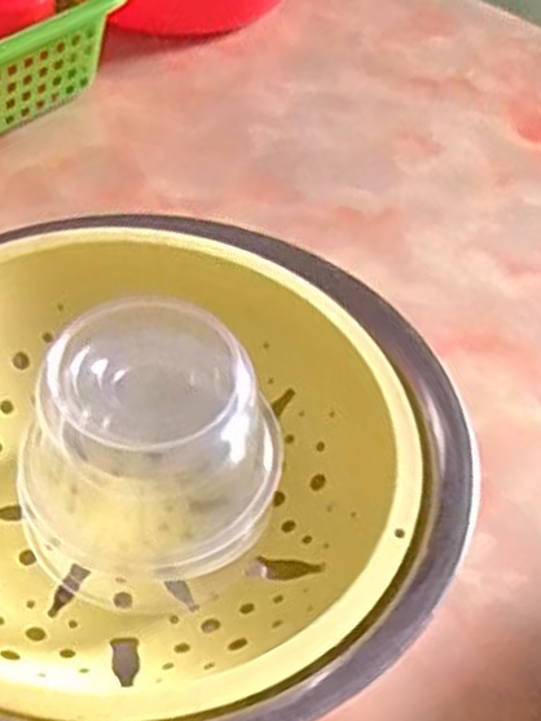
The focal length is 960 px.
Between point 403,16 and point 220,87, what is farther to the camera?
point 403,16

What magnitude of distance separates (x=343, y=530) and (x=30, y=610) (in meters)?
0.144

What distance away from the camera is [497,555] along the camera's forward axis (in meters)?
0.454

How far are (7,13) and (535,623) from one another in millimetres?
495

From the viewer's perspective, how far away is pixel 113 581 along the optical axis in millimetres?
422

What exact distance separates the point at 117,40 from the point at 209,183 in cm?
17.8

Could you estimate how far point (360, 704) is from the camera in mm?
393

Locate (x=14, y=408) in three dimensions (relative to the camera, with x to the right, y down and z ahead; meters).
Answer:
(-0.130, 0.025, 0.478)

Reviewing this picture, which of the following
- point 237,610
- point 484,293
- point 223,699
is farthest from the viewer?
point 484,293

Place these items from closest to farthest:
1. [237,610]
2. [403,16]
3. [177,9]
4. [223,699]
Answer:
[223,699] < [237,610] < [177,9] < [403,16]

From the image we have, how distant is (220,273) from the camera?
0.487 meters

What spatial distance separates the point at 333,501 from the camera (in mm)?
442

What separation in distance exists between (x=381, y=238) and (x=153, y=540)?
26.6 centimetres

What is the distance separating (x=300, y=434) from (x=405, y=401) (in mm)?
67

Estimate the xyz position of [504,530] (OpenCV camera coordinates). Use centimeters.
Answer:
(11.2, 8.3, 46.6)

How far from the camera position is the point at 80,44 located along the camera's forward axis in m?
0.651

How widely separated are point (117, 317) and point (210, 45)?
1.350 feet

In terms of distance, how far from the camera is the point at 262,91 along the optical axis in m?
0.721

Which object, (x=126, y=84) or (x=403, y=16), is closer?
(x=126, y=84)

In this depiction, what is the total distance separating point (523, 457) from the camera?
0.500m

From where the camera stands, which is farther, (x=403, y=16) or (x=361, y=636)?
(x=403, y=16)

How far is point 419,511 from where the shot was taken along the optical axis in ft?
1.290

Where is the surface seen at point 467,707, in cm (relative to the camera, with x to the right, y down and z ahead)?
(8.4, 14.7, 40.0)
